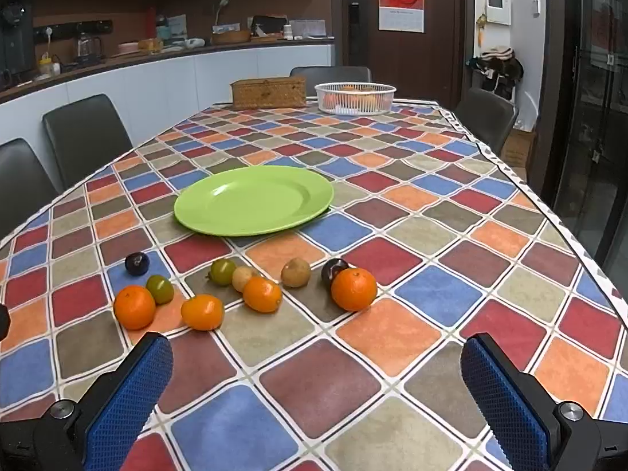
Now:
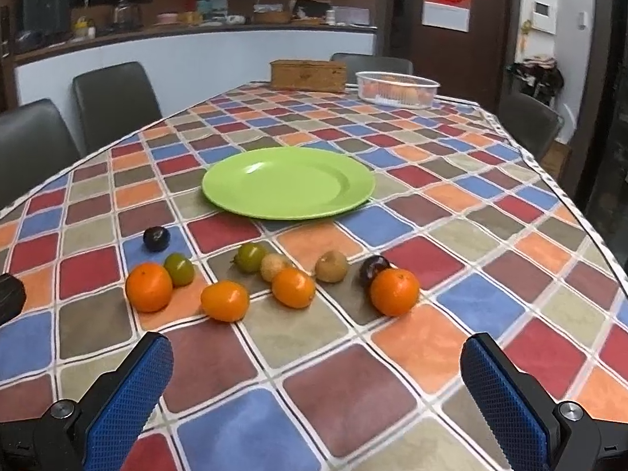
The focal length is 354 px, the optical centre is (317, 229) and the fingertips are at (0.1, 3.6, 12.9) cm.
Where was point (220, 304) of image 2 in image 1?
[198, 316]
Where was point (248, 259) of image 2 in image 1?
[221, 273]
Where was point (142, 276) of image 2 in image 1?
[127, 297]
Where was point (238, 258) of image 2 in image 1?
[211, 274]
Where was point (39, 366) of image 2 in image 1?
[43, 388]
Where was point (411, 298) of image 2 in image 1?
[369, 293]
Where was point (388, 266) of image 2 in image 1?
[347, 267]
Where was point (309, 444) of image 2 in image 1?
[286, 429]
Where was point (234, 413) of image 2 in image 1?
[218, 408]
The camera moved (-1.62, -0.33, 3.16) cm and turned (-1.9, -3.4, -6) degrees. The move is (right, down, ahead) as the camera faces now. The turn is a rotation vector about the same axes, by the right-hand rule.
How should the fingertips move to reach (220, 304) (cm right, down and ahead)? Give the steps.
Match in image 1: (198, 316)
Lens distortion: too large to triangulate
Depth by eye ≈ 24.5 cm
Right of the camera ≈ -7.0 cm
Down from the camera ≈ 5.4 cm
Offset = (right, down, depth) − fingertips = (-7.0, 5.4, 24.5) − (0.1, 3.6, 12.9) = (-7.1, 1.8, 11.6) cm
Would closing now pinch that exact spot? no
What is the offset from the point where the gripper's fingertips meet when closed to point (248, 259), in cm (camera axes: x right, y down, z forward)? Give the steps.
Match in image 1: (221, 273)
Lens distortion: small
With the camera's turn undone = (221, 273) rotated by (1.9, 3.4, 6) degrees = (240, 252)
Parallax in x = 240 − 248 = -8 px, too small to triangulate
Depth by eye ≈ 29.8 cm
Right of the camera = (x − centre x) × depth / focal length = (248 − 317) × 29.8 / 354 = -5.8 cm
Down from the camera = (y − centre y) × depth / focal length = (259 − 229) × 29.8 / 354 = 2.5 cm
Offset = (right, down, depth) − fingertips = (-5.8, 2.5, 29.8) − (0.1, 3.6, 12.9) = (-5.9, -1.1, 16.9) cm
Would closing now pinch that exact spot? no
